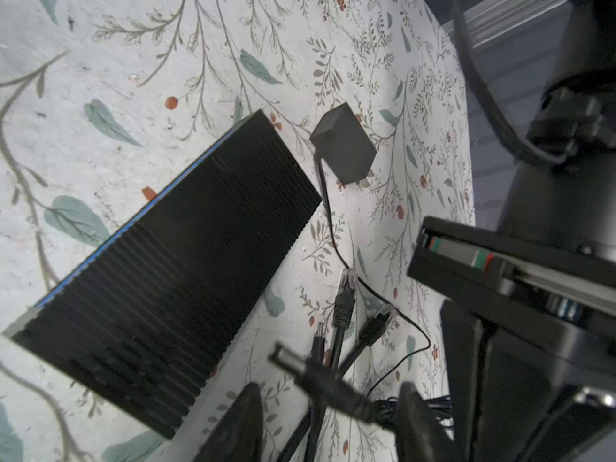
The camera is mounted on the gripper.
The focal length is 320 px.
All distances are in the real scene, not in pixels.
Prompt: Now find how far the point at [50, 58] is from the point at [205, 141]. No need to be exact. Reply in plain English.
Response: roughly 7 centimeters

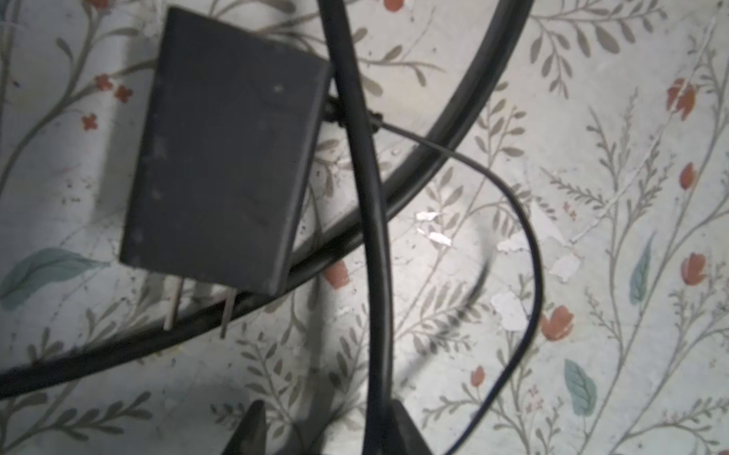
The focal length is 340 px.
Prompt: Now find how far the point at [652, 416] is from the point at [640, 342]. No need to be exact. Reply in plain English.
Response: roughly 3 centimeters

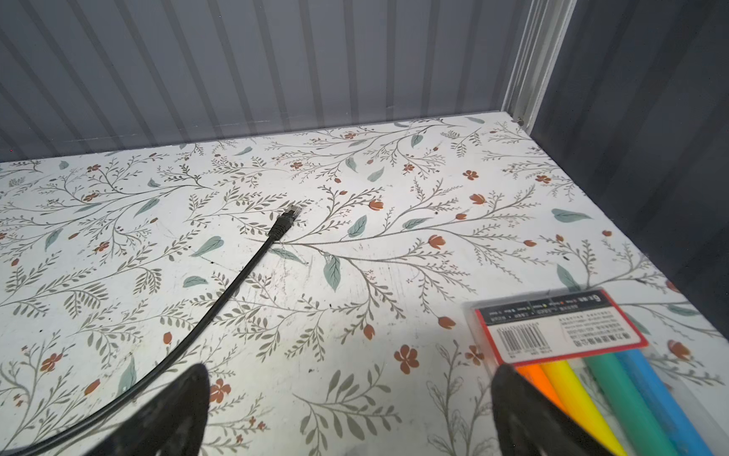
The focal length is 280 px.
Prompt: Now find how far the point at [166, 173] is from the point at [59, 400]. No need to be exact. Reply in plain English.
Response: roughly 26 centimeters

